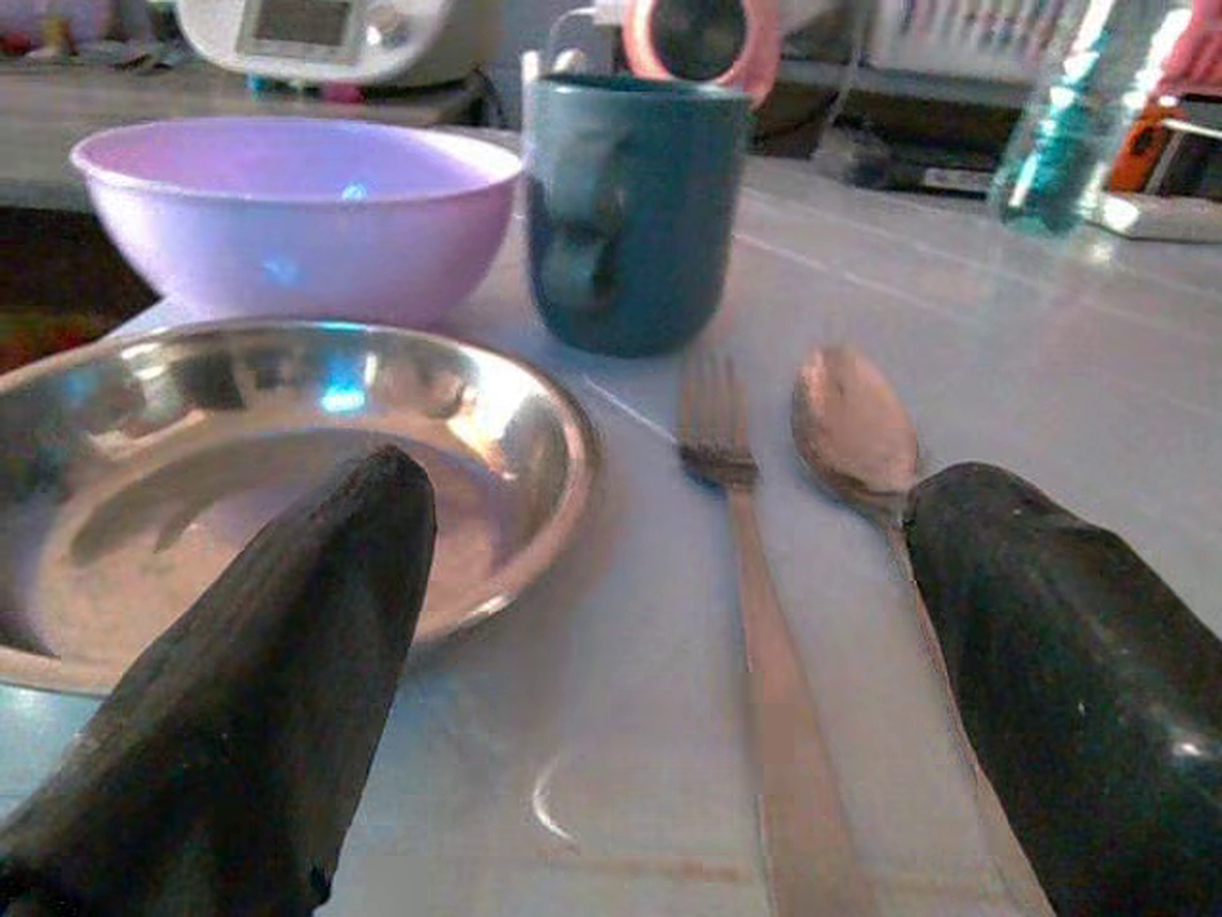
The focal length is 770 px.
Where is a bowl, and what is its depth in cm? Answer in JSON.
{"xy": [281, 218], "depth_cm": 21.0}
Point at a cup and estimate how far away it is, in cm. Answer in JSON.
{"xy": [634, 161], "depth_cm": 24.1}
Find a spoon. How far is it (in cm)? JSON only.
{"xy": [854, 434], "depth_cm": 23.5}
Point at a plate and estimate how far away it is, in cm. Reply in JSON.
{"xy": [155, 447], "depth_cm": 20.0}
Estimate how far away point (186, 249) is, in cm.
21.9
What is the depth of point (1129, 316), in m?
0.416
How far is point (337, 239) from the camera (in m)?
0.218
